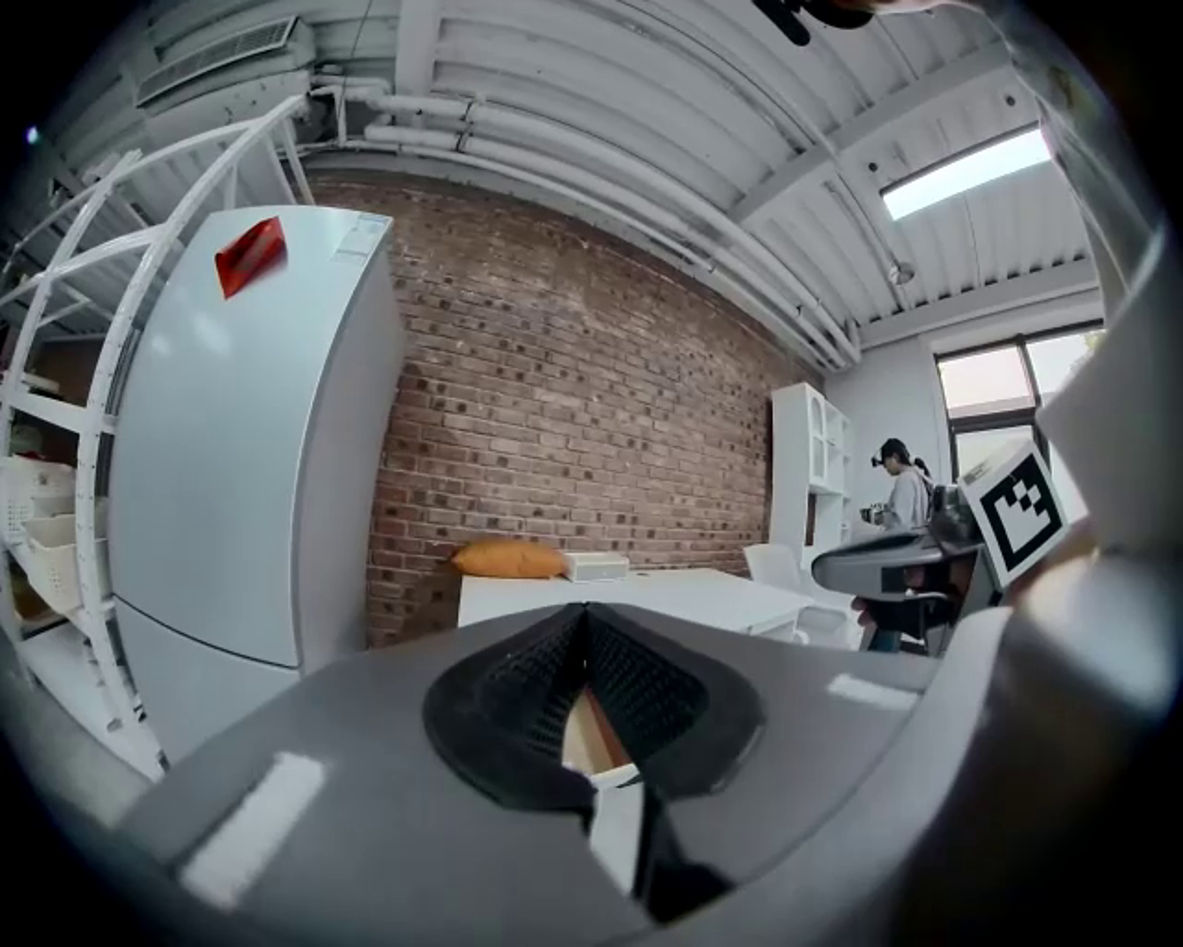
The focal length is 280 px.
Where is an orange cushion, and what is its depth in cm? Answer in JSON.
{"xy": [490, 557], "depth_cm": 86.4}
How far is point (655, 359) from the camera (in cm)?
144.0
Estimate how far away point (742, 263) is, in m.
1.46
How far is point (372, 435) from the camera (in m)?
0.70
